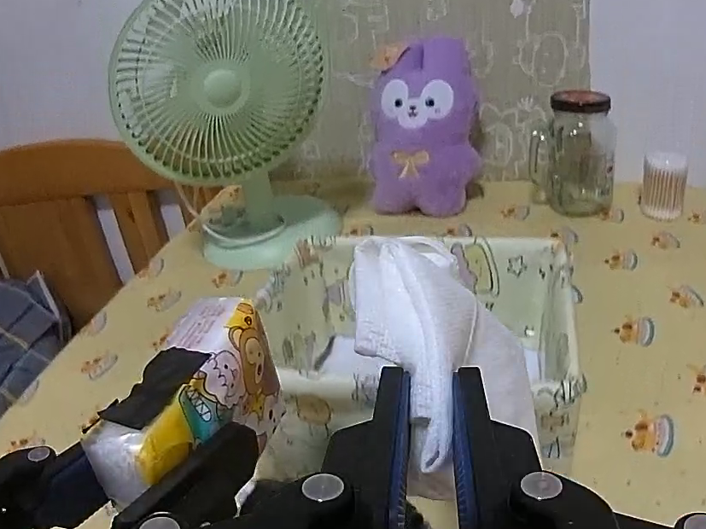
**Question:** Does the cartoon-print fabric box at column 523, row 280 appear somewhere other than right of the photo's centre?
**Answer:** no

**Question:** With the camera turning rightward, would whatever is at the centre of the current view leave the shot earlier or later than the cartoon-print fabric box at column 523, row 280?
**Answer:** earlier

